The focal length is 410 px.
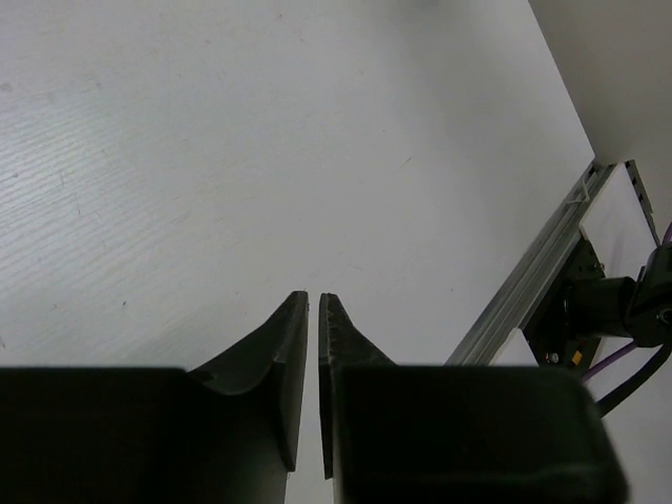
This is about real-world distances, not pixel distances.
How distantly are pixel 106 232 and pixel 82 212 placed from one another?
0.015 metres

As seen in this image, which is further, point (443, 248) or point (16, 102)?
point (443, 248)

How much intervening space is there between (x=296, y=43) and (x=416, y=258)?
0.190 meters

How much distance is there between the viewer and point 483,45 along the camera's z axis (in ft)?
1.475

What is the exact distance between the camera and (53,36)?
211 mm

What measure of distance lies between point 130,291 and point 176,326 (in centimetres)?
3.1

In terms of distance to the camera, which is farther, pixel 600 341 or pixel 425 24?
pixel 600 341

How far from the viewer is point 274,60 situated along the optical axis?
0.288m

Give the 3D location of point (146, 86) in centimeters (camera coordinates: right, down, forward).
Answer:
(-10.4, -9.7, 23.5)

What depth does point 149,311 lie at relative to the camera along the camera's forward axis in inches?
8.63

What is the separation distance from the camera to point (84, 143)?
0.212 metres

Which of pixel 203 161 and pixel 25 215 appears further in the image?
pixel 203 161

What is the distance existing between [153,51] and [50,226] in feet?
0.387

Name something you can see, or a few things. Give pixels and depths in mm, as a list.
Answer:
- table [210,126]: 254 mm

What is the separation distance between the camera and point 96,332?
203 mm

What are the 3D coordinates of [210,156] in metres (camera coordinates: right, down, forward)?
(-0.072, -0.060, 0.251)

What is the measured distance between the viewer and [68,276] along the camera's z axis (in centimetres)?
20.0

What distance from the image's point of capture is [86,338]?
20.1 cm
